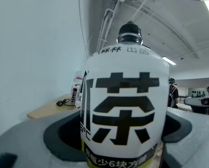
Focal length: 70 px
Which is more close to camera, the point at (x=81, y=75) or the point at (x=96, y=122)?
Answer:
The point at (x=96, y=122) is nearer the lens.
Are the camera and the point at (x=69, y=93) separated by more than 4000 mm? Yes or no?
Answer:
No
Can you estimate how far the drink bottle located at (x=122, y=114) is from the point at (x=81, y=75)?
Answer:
approx 2264 mm
